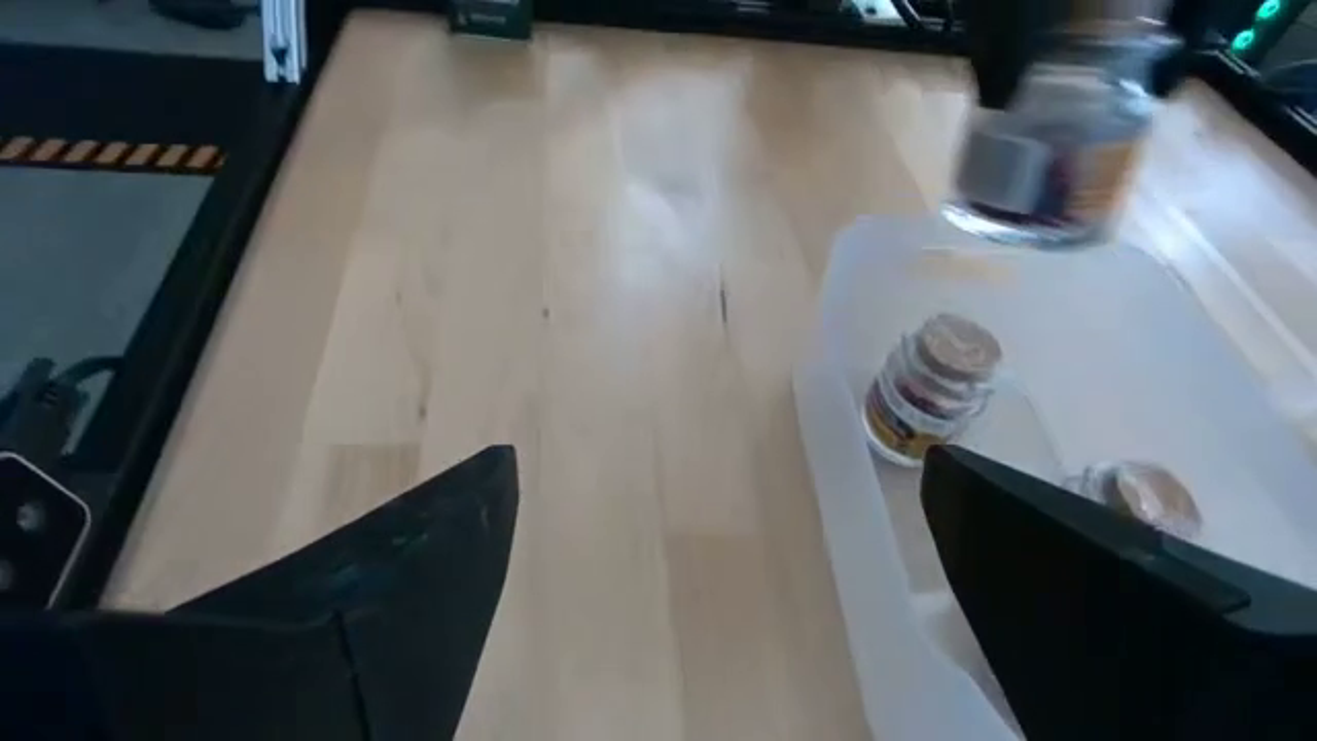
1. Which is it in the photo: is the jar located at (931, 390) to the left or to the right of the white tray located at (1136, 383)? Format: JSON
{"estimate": "left"}
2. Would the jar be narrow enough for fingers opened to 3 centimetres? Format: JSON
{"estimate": false}
